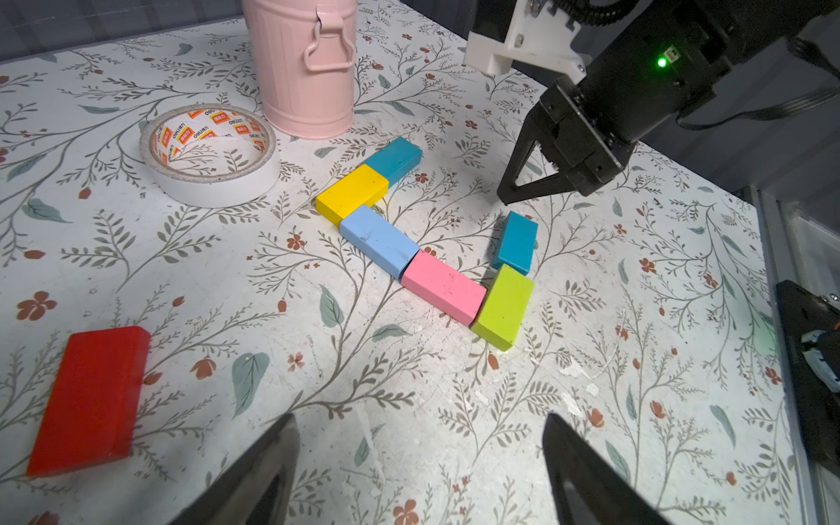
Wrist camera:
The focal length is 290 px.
### Where does the coloured blocks seen at (443, 289) sit laterally compared with the fingertips?
Centering the tool tip on the coloured blocks seen at (443, 289) calls for a sideways translation of 0.7 inches to the right.

### how much further does the gripper need to advance to be level with the coloured blocks seen at (443, 289)
In the pointing direction, the distance still to close between the jaws and the coloured blocks seen at (443, 289) is 4.9 inches.

### which direction should the robot hand go, and how much, to face the pink bucket seen at (302, 67) straight on
The in-plane displacement between the gripper axis and the pink bucket seen at (302, 67) amounts to 3.8 inches to the left and 4.4 inches up.

### Relative to the TCP, is the tape roll seen at (214, 186) off to the right?
No.

